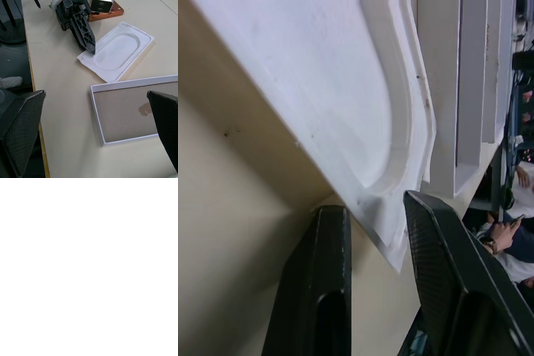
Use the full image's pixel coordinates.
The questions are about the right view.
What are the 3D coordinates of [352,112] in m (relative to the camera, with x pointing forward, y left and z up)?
(0.104, 0.001, 0.023)

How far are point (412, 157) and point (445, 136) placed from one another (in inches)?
1.97

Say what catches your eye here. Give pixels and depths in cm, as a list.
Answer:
- insert [352,111]: 10.4 cm

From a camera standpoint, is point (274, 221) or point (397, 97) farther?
point (397, 97)

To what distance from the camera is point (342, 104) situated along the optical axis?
0.324 feet

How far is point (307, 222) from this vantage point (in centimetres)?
8.9

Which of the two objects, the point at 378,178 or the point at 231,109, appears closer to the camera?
the point at 231,109

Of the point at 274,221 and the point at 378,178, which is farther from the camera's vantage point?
the point at 378,178

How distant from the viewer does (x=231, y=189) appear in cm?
6.9

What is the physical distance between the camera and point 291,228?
8.5cm

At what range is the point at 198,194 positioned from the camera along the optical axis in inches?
2.51

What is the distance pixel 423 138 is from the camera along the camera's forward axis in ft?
0.47

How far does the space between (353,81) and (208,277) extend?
76 mm

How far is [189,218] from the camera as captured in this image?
0.206ft

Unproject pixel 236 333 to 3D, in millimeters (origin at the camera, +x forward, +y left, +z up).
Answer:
(73, 31, -40)

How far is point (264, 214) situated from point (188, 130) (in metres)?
0.03

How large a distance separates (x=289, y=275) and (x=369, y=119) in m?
0.07

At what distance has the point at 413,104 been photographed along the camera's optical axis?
0.427 feet
